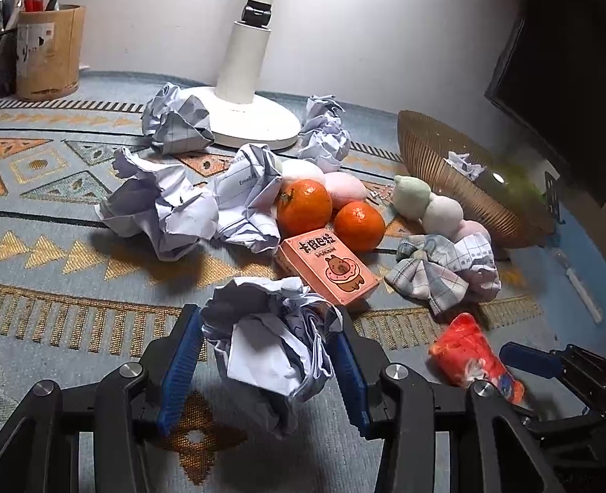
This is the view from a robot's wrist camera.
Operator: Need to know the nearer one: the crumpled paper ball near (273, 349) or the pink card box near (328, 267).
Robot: The crumpled paper ball
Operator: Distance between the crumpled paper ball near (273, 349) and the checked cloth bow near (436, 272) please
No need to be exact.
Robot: 17 centimetres
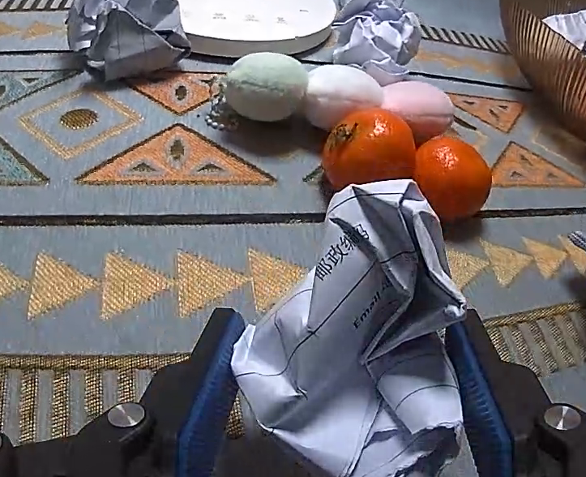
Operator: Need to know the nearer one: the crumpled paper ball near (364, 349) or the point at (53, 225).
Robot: The crumpled paper ball near (364, 349)
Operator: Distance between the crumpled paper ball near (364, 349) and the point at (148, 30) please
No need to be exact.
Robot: 20 centimetres
